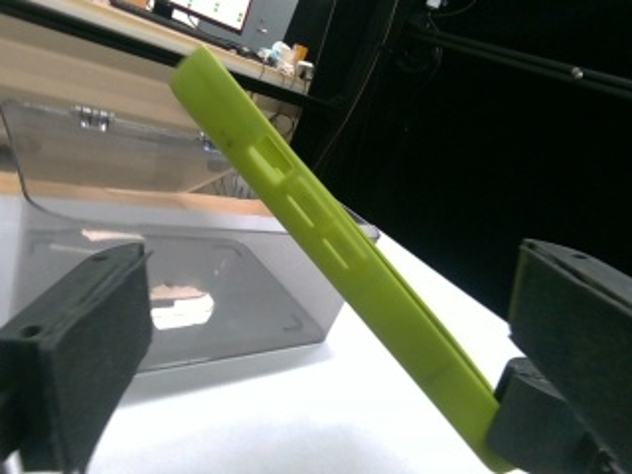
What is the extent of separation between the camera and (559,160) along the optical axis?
1.10 meters

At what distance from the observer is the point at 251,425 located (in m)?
0.24

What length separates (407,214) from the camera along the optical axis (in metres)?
1.49

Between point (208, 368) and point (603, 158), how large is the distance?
108.2cm

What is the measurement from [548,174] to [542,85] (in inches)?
8.94

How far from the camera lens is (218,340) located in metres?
0.27

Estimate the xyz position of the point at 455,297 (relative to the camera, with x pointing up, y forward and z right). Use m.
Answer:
(-0.075, 0.548, 0.173)

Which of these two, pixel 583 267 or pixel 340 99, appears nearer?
pixel 583 267

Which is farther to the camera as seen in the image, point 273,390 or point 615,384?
point 273,390

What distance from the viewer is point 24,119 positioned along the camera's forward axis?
284 mm

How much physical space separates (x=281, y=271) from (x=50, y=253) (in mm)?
128

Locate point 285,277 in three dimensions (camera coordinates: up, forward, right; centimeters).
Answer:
(-2.5, 26.9, -2.0)

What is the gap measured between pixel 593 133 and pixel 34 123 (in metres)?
1.14

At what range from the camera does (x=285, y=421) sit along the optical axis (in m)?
0.25

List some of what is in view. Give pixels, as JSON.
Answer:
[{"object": "case", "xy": [303, 210]}]

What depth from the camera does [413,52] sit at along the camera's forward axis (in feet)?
4.66

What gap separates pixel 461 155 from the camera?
1.34 m

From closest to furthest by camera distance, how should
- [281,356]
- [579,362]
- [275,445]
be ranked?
[579,362] < [275,445] < [281,356]
